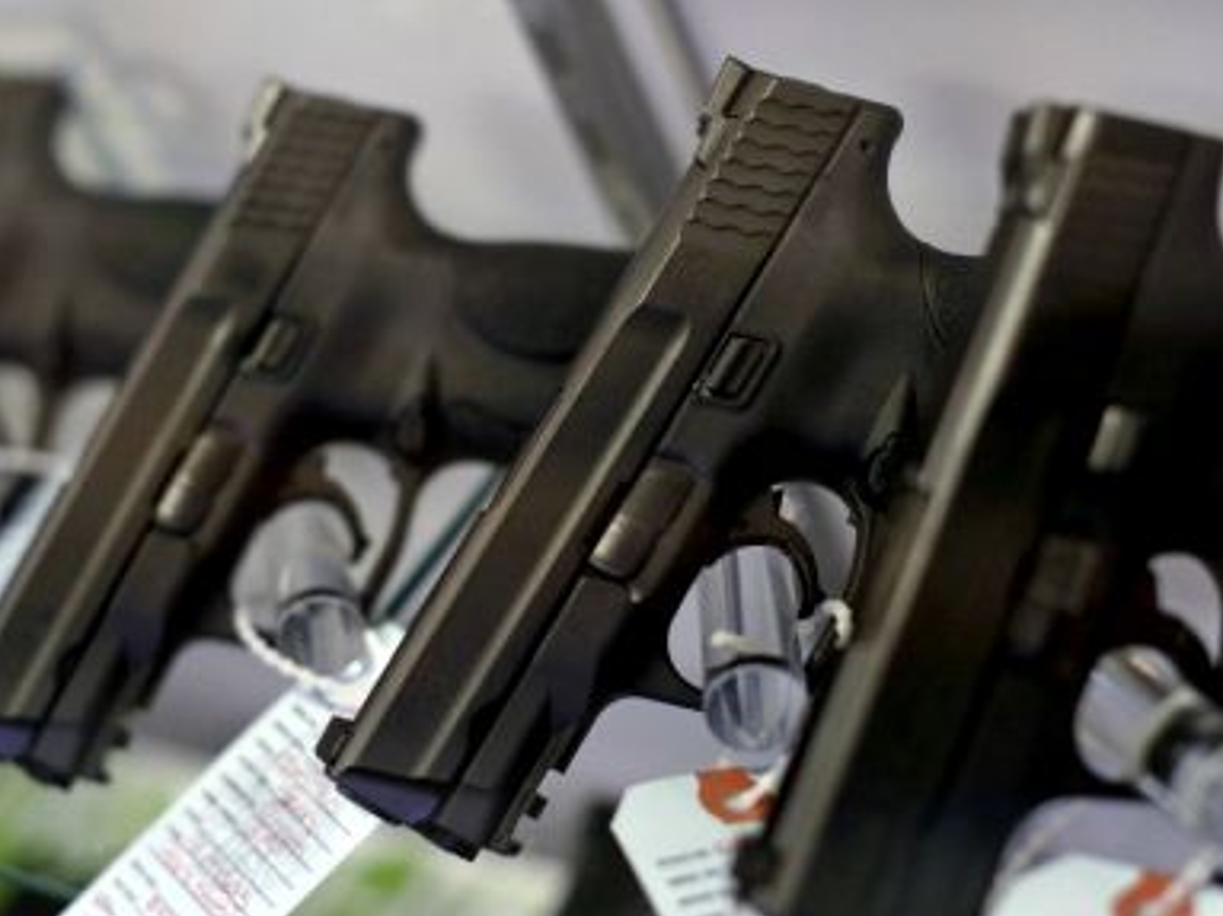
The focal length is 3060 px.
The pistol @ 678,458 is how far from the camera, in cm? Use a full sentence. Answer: In camera coordinates, the pistol @ 678,458 has a depth of 61.0 centimeters.
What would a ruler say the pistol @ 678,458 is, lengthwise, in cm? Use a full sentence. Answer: The estimate for the length of the pistol @ 678,458 is 17.2 centimeters.
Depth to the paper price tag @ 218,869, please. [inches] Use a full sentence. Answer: Seen from the camera, the paper price tag @ 218,869 lies at a depth of 24.9 inches.
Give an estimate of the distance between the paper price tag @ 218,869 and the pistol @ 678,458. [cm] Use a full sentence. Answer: The estimated distance from the pistol @ 678,458 to the paper price tag @ 218,869 is 12.9 centimeters.
